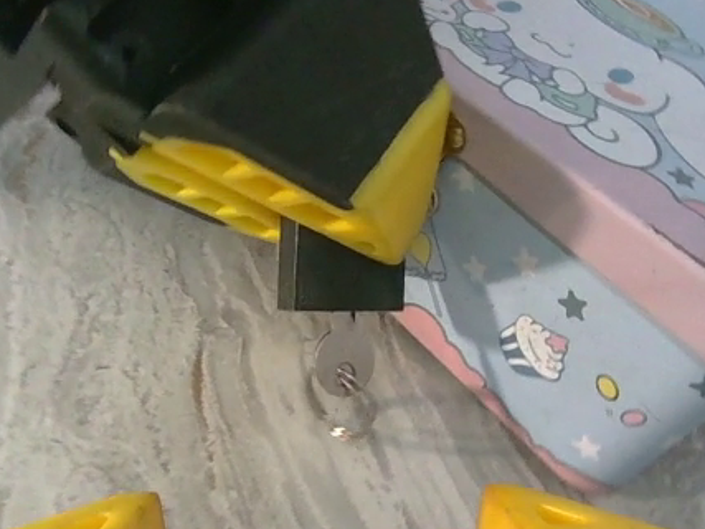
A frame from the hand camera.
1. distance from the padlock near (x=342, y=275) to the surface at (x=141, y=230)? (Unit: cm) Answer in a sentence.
It comes to 8.1 cm.
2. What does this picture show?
It shows a black and yellow gripper holding a dark object with a key in it, next to a pastel cartoon box on a streaked grey surface.
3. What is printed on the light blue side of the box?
It has a cupcake, stars and small coloured ovals on it.
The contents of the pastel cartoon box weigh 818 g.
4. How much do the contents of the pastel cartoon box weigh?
818 g
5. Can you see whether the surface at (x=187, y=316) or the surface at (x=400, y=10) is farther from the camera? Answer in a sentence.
My answer is the surface at (x=187, y=316).
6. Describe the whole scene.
A black and yellow gripper holds a dark block-shaped object with a key and a metal ring at its lower end. Beside it is a pastel box with cartoon drawings, resting on a grey, streaked surface. Two more yellow tips show along the bottom edge of the photo.
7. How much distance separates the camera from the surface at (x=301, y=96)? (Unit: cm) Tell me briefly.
About 11.0 cm from the camera.
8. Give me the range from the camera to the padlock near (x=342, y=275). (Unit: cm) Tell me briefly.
14.6 cm or so.
